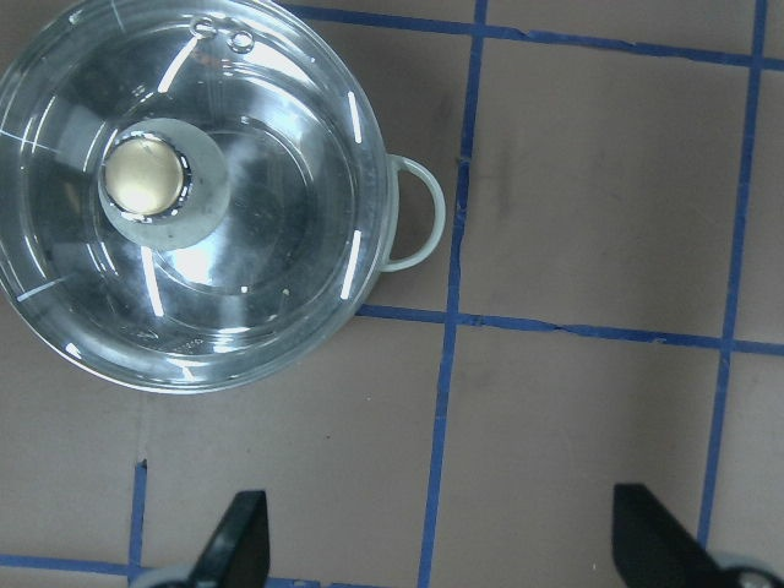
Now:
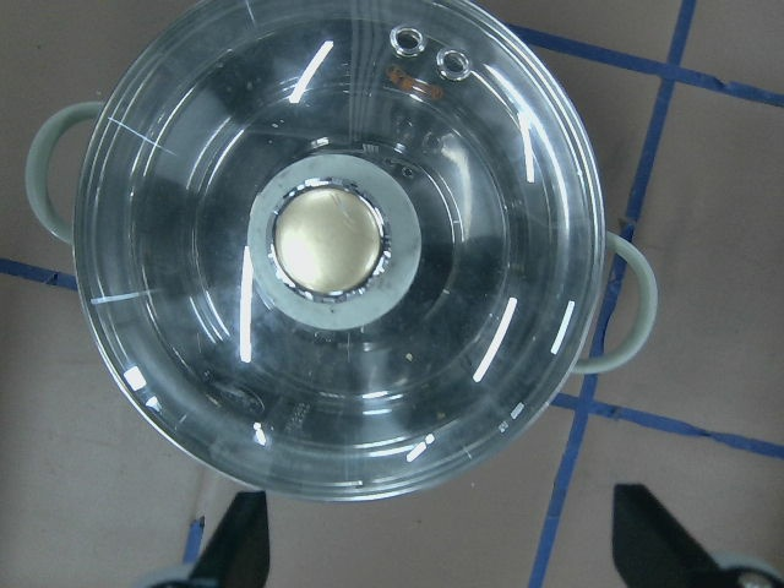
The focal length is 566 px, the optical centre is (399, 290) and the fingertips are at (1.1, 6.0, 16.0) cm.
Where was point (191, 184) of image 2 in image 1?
[86, 168]
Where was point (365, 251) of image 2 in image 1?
[172, 181]
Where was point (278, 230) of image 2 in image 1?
[106, 176]
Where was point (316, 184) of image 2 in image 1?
[128, 137]
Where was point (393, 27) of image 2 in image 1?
[190, 20]
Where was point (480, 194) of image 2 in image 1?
[314, 143]
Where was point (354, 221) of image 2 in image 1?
[160, 159]
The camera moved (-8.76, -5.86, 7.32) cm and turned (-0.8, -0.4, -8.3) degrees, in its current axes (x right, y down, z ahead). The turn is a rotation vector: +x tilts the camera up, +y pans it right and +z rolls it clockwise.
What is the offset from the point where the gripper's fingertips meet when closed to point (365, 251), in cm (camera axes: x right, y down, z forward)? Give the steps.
Same point in image 1: (172, 181)
Lens distortion: small
Without the rotation = (172, 181) rotated by (0.8, 0.4, 8.3) degrees = (195, 142)
Shift in x = 195 - 365 = -170 px
Pixels from centre = 195 - 399 = -204 px
Depth = (focal length * move right - pixels from centre * move ahead) / shift = (566 * (-8.76) - (-204) * 7.32) / (-170) = (-4958.16 - (-1493.28)) / (-170) = -3464.88 / (-170) = 20.4 cm
Right of the camera = (x - centre x) * depth / focal length = (365 - 399) * 20.4 / 566 = -1.2 cm
Down from the camera = (y - centre y) * depth / focal length = (251 - 290) * 20.4 / 566 = -1.4 cm
From the fingertips = (right, down, depth) - fingertips = (-1.2, -1.4, 20.4) - (1.1, 6.0, 16.0) = (-2.3, -7.4, 4.4) cm
Between the fingers? no
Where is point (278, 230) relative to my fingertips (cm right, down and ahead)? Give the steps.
Same point in image 1: (106, 176)
Lens distortion: small
Without the rotation = (106, 176) rotated by (0.8, 0.4, 8.3) degrees = (130, 127)
Shift in x = 130 - 278 = -148 px
Pixels from centre = 130 - 399 = -269 px
Depth = (focal length * move right - pixels from centre * move ahead) / shift = (566 * (-8.76) - (-269) * 7.32) / (-148) = (-4958.16 - (-1969.08)) / (-148) = -2989.08 / (-148) = 20.2 cm
Right of the camera = (x - centre x) * depth / focal length = (278 - 399) * 20.2 / 566 = -4.3 cm
Down from the camera = (y - centre y) * depth / focal length = (230 - 290) * 20.2 / 566 = -2.1 cm
From the fingertips = (right, down, depth) - fingertips = (-4.3, -2.1, 20.2) - (1.1, 6.0, 16.0) = (-5.4, -8.1, 4.2) cm
Between the fingers? no
